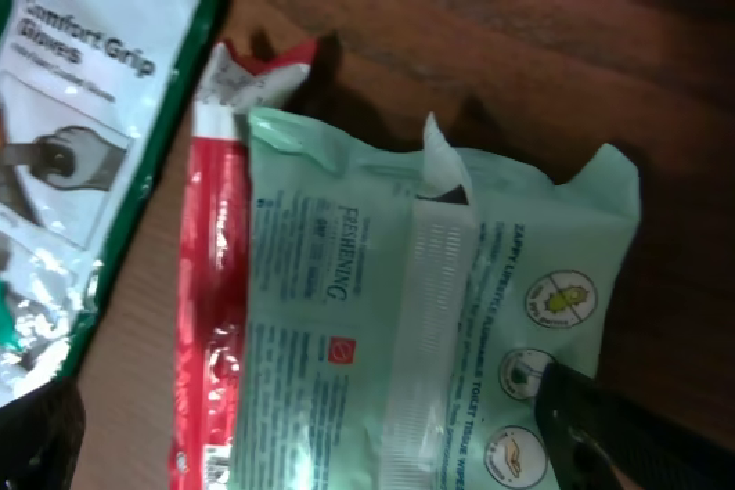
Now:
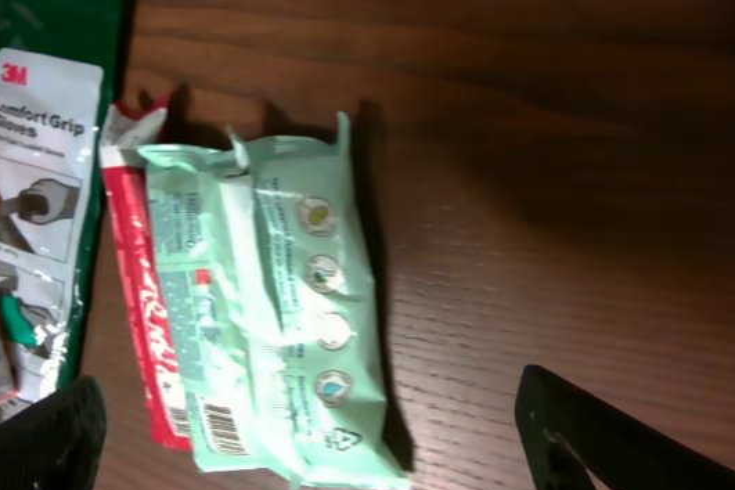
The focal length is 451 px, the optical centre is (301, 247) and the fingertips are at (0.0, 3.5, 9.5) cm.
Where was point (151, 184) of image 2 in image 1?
[259, 174]
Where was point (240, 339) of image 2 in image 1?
[369, 457]
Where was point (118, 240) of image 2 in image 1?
[187, 245]
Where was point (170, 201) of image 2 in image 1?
[308, 212]
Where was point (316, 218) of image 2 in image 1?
[561, 301]
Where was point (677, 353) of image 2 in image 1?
out of view
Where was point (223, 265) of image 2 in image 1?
[383, 339]
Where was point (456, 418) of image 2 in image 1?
out of view
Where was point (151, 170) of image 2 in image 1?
[258, 151]
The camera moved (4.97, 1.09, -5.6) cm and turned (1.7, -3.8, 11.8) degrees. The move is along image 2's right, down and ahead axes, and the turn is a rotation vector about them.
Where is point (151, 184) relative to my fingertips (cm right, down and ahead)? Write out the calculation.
Same point in image 1: (259, 174)
Lens distortion: small
Without the rotation = (259, 174) rotated by (-1.7, 3.8, -11.8) degrees = (276, 195)
Disparity in x = 276 - 151 = 125 px
Pixels from centre = 276 - 301 = -25 px
Depth = (focal length × move right - pixels from centre × move ahead) / disparity = (451 × 4.97 - (-25) × (-5.6)) / 125 = (2241.47 - 140) / 125 = 2101.47 / 125 = 16.8 cm
Right of the camera = (x - centre x) × depth / focal length = (151 - 301) × 16.8 / 451 = -5.6 cm
Down from the camera = (y - centre y) × depth / focal length = (184 - 247) × 16.8 / 451 = -2.3 cm
From the fingertips = (right, down, depth) - fingertips = (-5.6, -2.3, 16.8) - (0.0, 3.5, 9.5) = (-5.6, -5.8, 7.3) cm
Would closing now pinch that exact spot? no
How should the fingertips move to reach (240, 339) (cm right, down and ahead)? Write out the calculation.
Same point in image 1: (369, 457)
Lens distortion: small
Without the rotation = (369, 457) rotated by (-1.7, 3.8, -11.8) degrees = (445, 455)
Disparity in x = 445 - 240 = 205 px
Pixels from centre = 445 - 301 = 144 px
Depth = (focal length × move right - pixels from centre × move ahead) / disparity = (451 × 4.97 - 144 × (-5.6)) / 205 = (2241.47 - (-806.4)) / 205 = 3047.87 / 205 = 14.9 cm
Right of the camera = (x - centre x) × depth / focal length = (240 - 301) × 14.9 / 451 = -2.0 cm
Down from the camera = (y - centre y) × depth / focal length = (339 - 247) × 14.9 / 451 = 3.0 cm
From the fingertips = (right, down, depth) - fingertips = (-2.0, 3.0, 14.9) - (0.0, 3.5, 9.5) = (-2.0, -0.5, 5.4) cm
Would closing now pinch that exact spot? no
